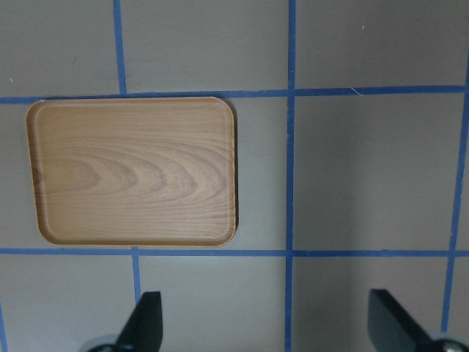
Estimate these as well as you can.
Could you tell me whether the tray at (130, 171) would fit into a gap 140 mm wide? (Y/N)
N
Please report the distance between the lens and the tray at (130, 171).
Maybe 51.4 cm.
